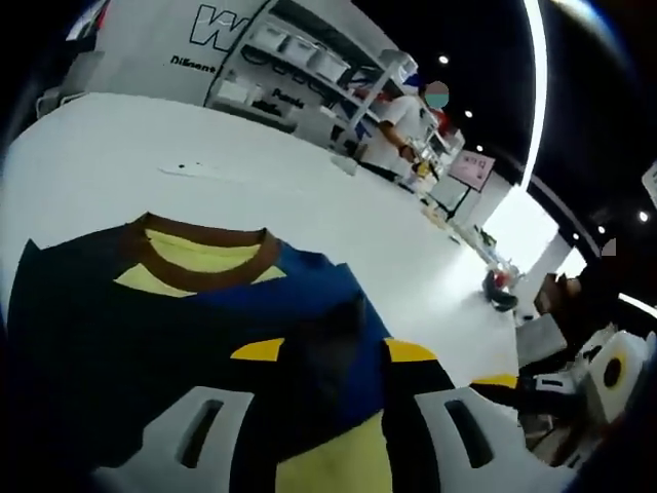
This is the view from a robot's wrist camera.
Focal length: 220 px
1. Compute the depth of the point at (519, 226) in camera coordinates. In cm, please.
364 centimeters.
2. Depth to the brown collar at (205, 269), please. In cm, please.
15 centimeters.
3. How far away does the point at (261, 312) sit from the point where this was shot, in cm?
15 centimeters.
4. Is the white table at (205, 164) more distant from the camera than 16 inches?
No.
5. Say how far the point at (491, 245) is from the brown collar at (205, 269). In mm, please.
4005 millimeters.
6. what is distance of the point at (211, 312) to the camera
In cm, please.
12 centimeters.
